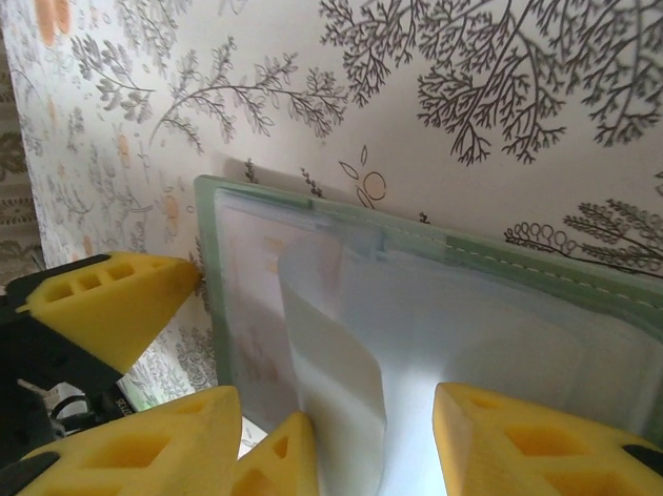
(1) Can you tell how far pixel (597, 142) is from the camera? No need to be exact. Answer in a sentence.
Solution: Pixel (597, 142) is at a depth of 7 cm.
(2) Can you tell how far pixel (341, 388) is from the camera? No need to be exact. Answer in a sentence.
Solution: Pixel (341, 388) is at a depth of 11 cm.
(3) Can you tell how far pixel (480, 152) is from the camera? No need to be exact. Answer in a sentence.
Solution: Pixel (480, 152) is at a depth of 9 cm.
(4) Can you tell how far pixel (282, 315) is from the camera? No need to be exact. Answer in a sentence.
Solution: Pixel (282, 315) is at a depth of 13 cm.
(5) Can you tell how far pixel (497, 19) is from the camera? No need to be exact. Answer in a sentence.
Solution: Pixel (497, 19) is at a depth of 8 cm.
